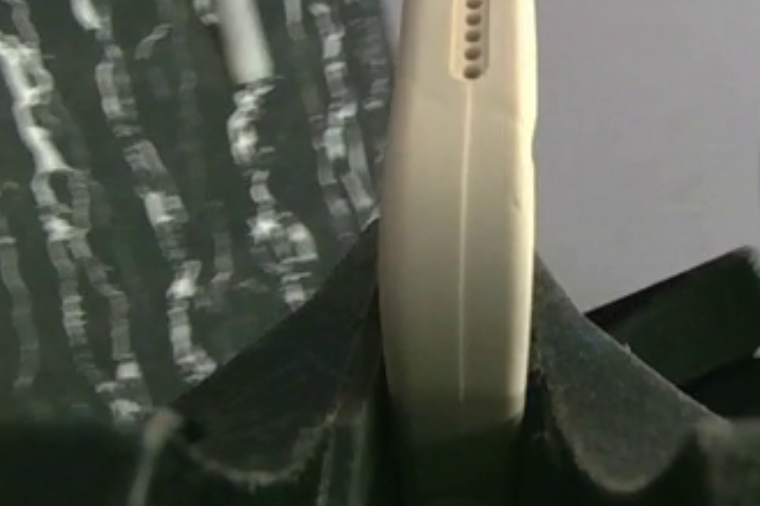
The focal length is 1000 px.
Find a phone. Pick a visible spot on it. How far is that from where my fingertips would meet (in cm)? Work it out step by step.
Where the fingertips would meet: at (451, 244), depth: about 14.9 cm
Phone: at (453, 232), depth: about 8.2 cm
Ahead = object depth - fingertip depth = 8.2 - 14.9 = -6.7 cm
Right of the fingertips: about 0.1 cm
Down from the fingertips: about -0.9 cm
Straight-line distance = sqrt(ahead^2 + right^2 + down^2) = sqrt((-6.7)^2 + 0.1^2 + (-0.9)^2) = 6.8 cm
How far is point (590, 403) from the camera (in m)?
0.08
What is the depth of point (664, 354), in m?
0.24
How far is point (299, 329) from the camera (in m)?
0.10
